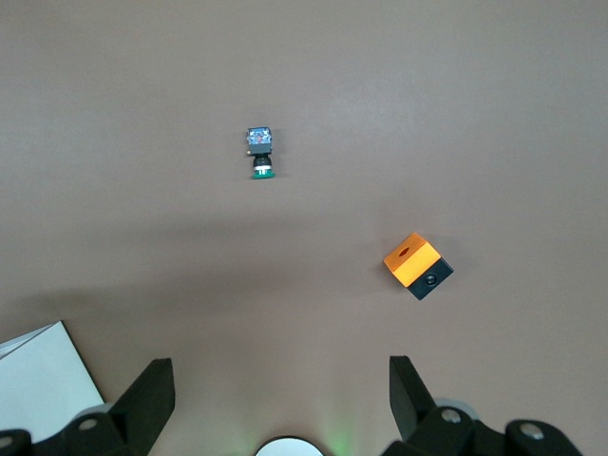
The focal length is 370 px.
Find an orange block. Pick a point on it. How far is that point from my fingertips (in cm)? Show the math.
Where the fingertips would meet: at (282, 363), depth: about 16.4 cm
Orange block: at (408, 261), depth: about 55.9 cm
Forward = object depth - fingertip depth = 55.9 - 16.4 = 39.5 cm
Right of the fingertips: about 16.7 cm
Down from the fingertips: about -1.1 cm
Distance = sqrt(forward^2 + right^2 + down^2) = sqrt(39.5^2 + 16.7^2 + (-1.1)^2) = 42.9 cm
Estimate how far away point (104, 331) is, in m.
0.668
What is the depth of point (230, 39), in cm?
56.9
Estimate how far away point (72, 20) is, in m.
0.566
